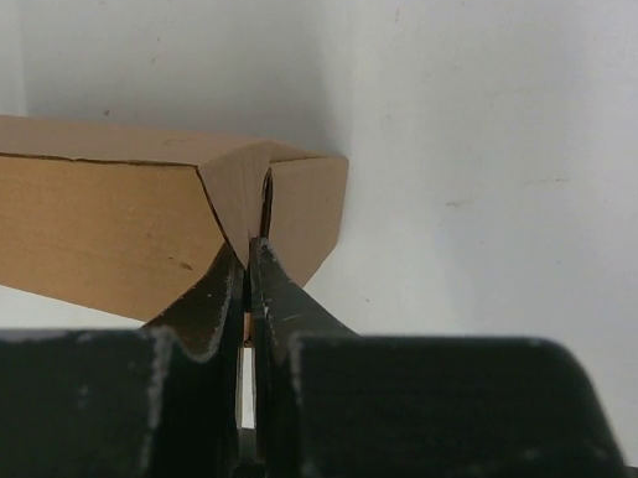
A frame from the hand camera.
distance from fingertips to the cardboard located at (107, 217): 5.5 centimetres
